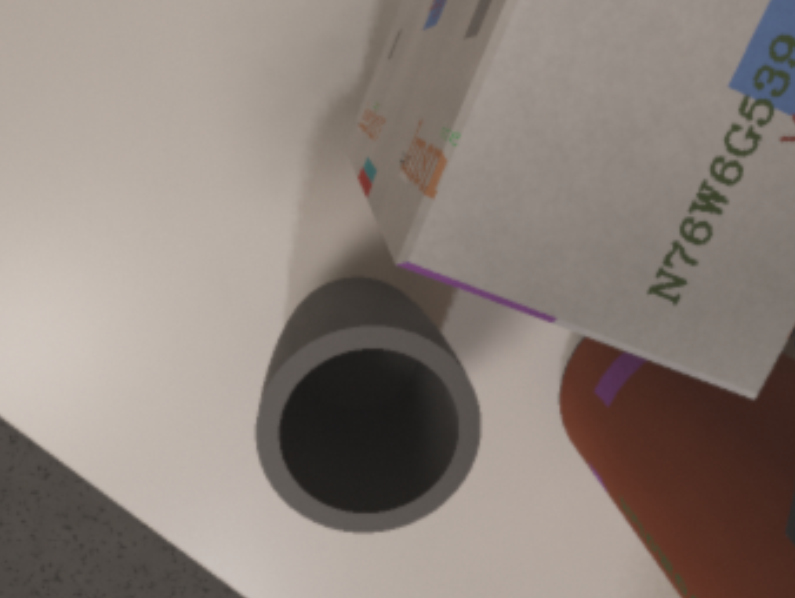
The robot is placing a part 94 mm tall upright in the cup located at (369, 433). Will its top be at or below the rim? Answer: no
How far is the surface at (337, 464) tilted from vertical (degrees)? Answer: 2 deg
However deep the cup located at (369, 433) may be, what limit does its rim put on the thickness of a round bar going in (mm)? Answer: 36 mm
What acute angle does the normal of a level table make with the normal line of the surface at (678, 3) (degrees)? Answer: 0 deg
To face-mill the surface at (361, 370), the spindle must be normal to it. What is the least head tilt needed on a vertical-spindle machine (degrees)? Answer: 0 deg
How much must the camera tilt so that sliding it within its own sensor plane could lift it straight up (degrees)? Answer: 72 deg
